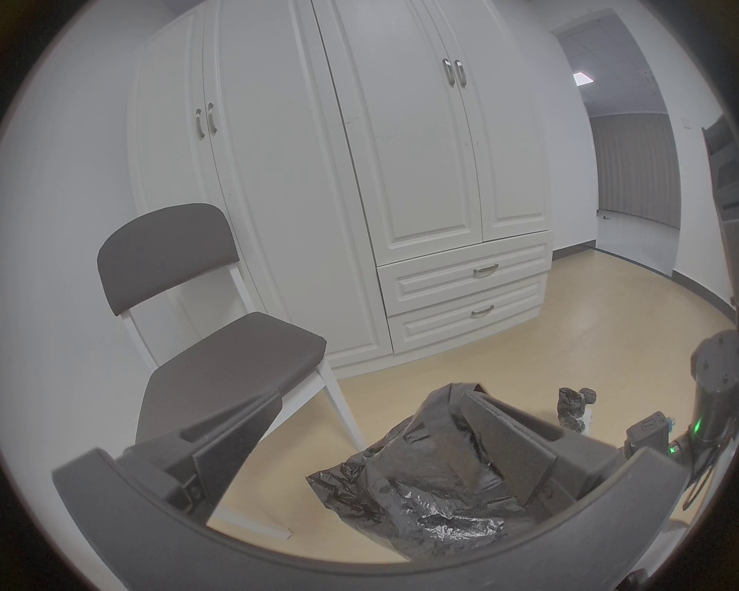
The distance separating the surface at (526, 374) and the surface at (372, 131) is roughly 96.5 centimetres.
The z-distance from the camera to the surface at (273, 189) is 50.0 centimetres.
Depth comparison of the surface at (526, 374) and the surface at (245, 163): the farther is the surface at (526, 374).
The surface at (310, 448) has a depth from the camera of 54.2 centimetres.
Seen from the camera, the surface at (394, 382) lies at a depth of 74.8 centimetres.
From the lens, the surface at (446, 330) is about 77.1 centimetres away.
